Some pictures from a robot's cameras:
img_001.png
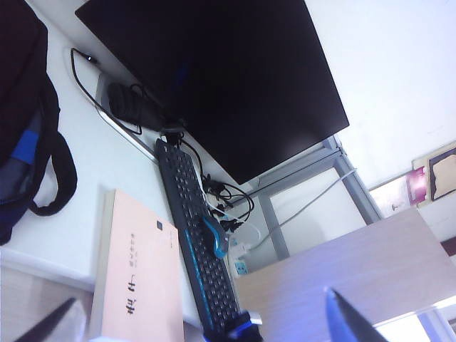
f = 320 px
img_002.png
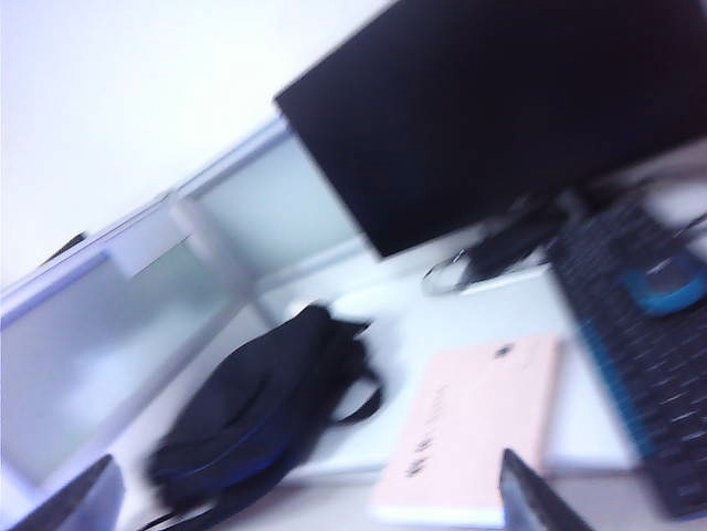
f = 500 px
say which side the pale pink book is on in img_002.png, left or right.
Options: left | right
right
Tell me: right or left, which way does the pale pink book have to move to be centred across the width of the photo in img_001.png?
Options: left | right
right
